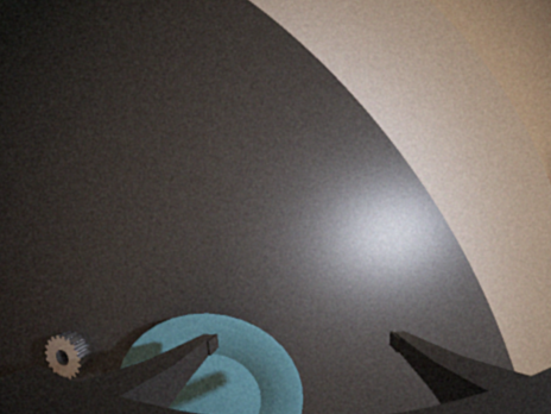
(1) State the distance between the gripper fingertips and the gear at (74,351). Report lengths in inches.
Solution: 6.3 in in a straight line.
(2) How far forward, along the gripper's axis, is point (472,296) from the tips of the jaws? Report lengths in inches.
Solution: Point (472,296) is 6.1 in ahead.
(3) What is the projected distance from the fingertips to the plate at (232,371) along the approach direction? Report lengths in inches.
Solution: 1.3 in more.
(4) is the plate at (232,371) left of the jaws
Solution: Yes.
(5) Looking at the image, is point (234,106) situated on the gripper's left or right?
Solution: Left, judging by the image.
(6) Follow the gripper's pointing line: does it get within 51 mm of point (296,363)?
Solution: Yes.
